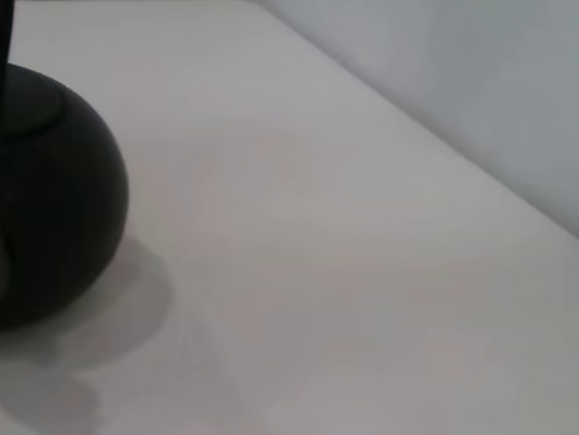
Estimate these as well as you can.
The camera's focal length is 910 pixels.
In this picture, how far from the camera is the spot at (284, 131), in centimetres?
58cm
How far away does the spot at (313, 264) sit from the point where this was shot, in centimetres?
44cm
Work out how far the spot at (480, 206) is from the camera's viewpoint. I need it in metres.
0.52m
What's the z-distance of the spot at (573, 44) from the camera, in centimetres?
49cm
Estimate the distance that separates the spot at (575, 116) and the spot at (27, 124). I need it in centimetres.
30cm
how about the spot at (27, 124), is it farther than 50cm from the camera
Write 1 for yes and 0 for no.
0
